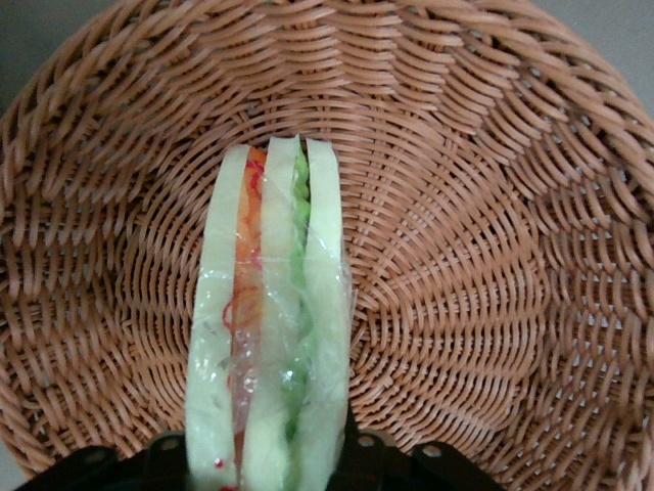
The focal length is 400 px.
Operator: Check: the surface at (73, 332) nearer than 9.1 cm to camera?
Robot: no
Operator: What's the camera depth reading for the surface at (335, 430)? Round it.
Robot: Somewhere near 11 cm.
Operator: Estimate depth: the surface at (629, 345). Round it.
Robot: Depth: 16 cm.
